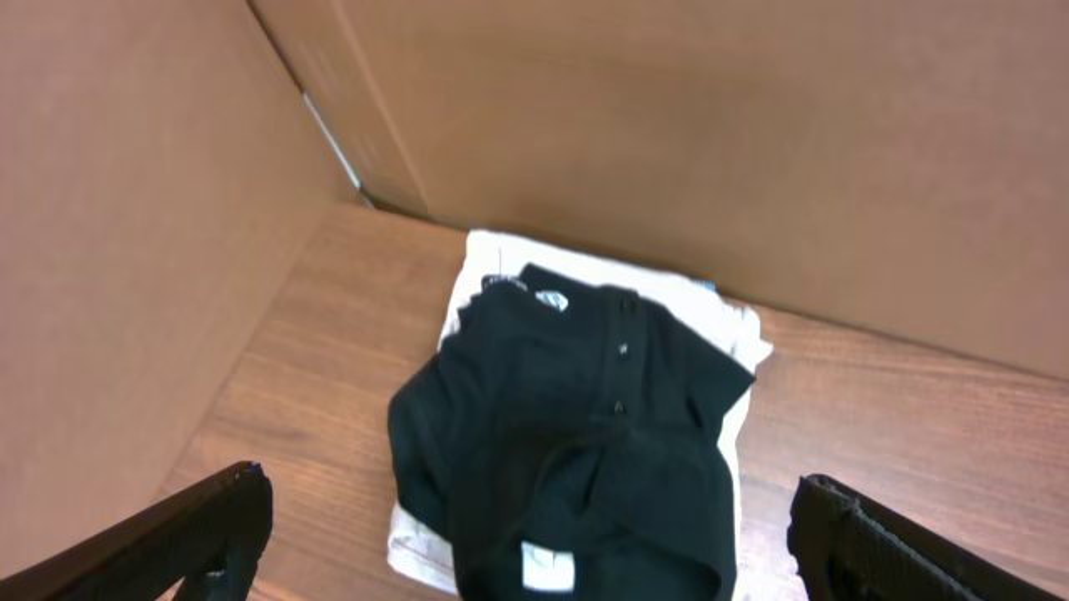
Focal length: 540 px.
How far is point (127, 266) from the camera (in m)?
0.410
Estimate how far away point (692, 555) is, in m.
0.330
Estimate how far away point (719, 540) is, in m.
0.338
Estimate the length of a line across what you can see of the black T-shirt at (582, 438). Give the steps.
Actual size ≈ 22.9 cm
Opposite edges: (390, 423), (716, 450)
Size in the image = sqrt((716 - 390)^2 + (450 - 423)^2) = 327 px
